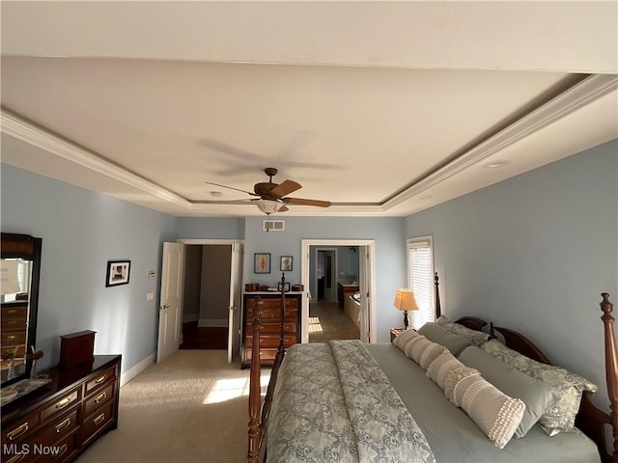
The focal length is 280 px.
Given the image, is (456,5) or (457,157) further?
(457,157)

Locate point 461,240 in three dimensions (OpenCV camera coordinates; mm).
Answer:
(1872, 113, 3389)

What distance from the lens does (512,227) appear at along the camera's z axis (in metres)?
2.58

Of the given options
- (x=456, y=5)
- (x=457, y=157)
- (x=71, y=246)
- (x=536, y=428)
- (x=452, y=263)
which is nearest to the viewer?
(x=456, y=5)

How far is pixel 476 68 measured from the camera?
3.54ft

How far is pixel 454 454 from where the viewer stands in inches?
59.9

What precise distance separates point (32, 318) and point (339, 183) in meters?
3.28

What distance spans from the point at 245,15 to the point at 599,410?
9.40ft

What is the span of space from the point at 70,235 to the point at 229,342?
272 centimetres

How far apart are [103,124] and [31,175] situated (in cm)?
133

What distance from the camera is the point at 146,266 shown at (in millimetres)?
4379

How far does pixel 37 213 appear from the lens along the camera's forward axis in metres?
2.60

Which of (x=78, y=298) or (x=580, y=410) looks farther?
(x=78, y=298)

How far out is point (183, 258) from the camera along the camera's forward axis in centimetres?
536

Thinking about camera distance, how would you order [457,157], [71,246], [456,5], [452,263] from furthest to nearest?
[452,263]
[71,246]
[457,157]
[456,5]

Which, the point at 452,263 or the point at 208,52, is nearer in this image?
the point at 208,52

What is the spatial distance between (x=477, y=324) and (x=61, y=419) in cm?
389

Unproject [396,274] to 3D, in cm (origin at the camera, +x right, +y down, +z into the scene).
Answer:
(161, 79, 506)

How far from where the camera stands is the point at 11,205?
7.77 feet

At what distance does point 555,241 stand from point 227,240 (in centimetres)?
469

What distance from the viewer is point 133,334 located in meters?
4.10

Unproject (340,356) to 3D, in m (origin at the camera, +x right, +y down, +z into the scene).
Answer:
(0.31, 1.23, 2.70)

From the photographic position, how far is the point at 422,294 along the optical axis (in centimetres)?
446
